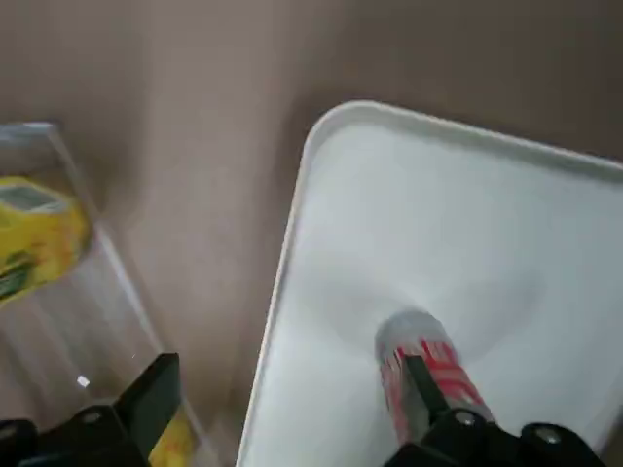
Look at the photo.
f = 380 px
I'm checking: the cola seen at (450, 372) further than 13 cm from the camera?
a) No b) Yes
b) Yes

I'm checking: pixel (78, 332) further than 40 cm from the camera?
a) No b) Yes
a) No

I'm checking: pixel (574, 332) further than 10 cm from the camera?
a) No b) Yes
b) Yes

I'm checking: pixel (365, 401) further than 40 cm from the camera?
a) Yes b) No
b) No

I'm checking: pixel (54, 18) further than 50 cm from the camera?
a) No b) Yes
a) No

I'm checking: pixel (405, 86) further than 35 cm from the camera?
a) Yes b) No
b) No

